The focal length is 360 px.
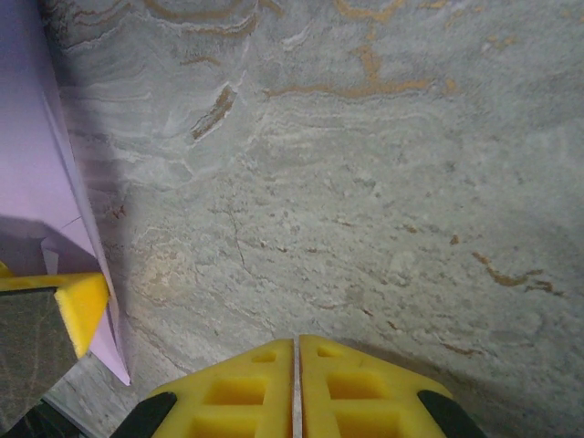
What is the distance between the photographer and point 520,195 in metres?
0.066

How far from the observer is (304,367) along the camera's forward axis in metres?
0.073

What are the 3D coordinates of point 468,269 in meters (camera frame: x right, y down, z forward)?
(0.037, 0.011, 0.075)

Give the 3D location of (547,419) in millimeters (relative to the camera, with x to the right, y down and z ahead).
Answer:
(52, 41, 73)

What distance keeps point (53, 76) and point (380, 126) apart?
16.3cm

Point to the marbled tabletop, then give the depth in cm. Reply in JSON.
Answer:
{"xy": [365, 183], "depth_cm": 8.4}

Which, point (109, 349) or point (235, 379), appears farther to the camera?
point (109, 349)

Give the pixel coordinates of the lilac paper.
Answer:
(37, 164)

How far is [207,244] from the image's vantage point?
0.419 feet

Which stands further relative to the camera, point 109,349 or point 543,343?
point 109,349

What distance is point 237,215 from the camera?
11.4 centimetres

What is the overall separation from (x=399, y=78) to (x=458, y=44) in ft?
0.040

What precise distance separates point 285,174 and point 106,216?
11.5cm

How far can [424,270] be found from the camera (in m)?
0.081

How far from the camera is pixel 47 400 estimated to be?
0.360 m

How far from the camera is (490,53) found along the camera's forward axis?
0.206 feet

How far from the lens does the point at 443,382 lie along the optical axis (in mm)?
85

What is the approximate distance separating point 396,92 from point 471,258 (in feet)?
0.125

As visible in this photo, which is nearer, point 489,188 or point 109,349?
point 489,188
